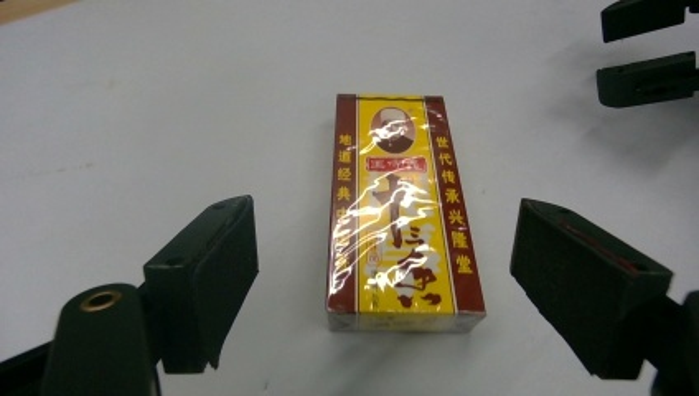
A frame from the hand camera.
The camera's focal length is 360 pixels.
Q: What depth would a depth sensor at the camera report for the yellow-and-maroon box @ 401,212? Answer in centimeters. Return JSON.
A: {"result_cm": 20.4}
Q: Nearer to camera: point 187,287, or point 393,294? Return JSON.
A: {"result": "point 187,287"}
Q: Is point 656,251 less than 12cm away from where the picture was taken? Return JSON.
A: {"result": false}
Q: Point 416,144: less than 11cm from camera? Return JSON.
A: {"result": false}
